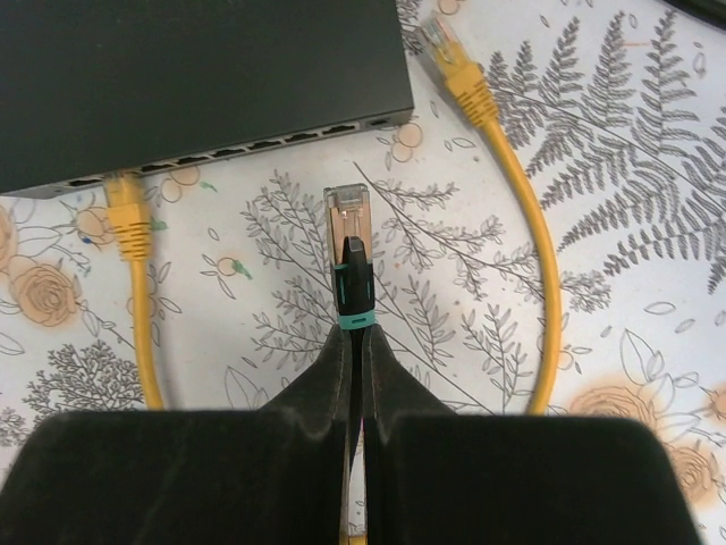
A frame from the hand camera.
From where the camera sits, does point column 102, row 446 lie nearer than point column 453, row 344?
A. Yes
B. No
A. Yes

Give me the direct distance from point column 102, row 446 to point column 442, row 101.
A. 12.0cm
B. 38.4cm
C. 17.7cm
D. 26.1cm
C. 17.7cm

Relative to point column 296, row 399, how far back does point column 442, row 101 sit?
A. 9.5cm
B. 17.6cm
A. 9.5cm

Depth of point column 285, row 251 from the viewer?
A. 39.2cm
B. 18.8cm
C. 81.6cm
B. 18.8cm

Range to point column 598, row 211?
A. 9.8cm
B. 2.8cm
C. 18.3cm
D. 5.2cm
C. 18.3cm

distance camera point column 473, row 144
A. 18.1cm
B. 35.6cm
A. 18.1cm

